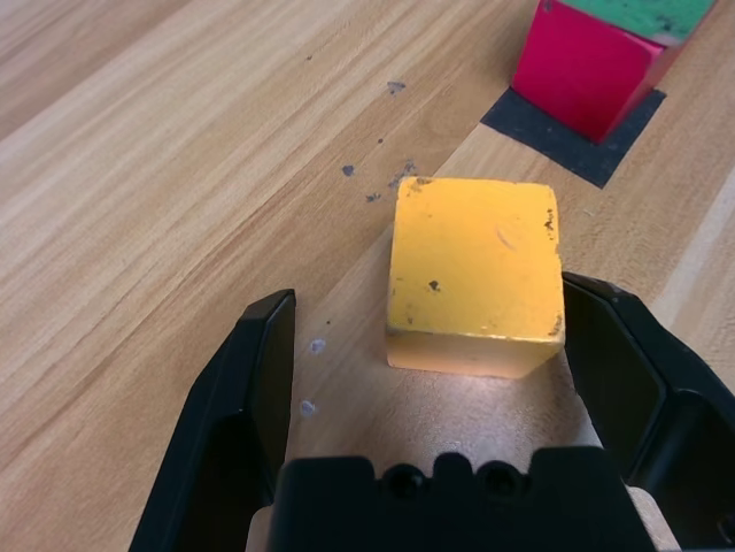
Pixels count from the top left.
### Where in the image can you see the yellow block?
column 474, row 274

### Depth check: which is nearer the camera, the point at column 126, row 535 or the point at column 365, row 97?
The point at column 126, row 535

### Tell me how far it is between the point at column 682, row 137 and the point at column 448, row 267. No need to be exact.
12 cm

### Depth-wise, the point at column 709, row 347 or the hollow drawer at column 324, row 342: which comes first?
No hollow drawer in this image

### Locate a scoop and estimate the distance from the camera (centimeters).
Not visible

